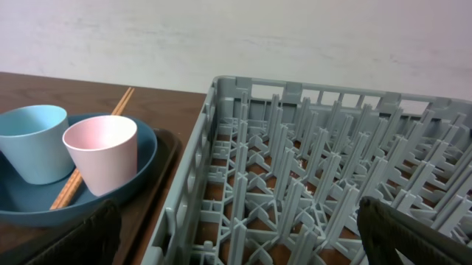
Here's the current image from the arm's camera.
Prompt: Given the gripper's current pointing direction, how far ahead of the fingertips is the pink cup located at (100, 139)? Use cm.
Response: About 19.9 centimeters along the axis.

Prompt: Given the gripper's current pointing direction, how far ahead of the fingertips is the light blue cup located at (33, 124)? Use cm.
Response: About 20.6 centimeters along the axis.

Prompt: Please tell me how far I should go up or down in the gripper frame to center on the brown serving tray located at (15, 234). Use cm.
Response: The gripper's vertical error to the brown serving tray located at (15, 234), expressed in its own frame, is 13.2 centimeters down.

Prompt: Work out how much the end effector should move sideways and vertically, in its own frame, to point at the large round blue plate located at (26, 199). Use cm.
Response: The gripper should go 25.1 centimeters left and 12.2 centimeters down.

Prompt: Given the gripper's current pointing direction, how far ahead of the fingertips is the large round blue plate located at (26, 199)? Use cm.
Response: About 15.3 centimeters along the axis.

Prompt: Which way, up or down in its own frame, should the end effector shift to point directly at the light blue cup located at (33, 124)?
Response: In the tool frame, the vertical direction toward the light blue cup located at (33, 124) is down.

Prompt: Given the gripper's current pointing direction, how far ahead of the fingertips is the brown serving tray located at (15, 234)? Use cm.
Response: About 11.0 centimeters along the axis.

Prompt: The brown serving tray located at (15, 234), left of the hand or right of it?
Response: Left, judging by the image.

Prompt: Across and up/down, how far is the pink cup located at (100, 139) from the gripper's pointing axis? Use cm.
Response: The in-plane displacement from the gripper axis to the pink cup located at (100, 139) amounts to 17.1 centimeters left and 6.4 centimeters down.

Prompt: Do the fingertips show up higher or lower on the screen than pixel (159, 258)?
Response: In the image, the fingertips appear higher than pixel (159, 258).

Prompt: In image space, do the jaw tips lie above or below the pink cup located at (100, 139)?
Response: In the 2D image, the jaw tips are below the pink cup located at (100, 139).

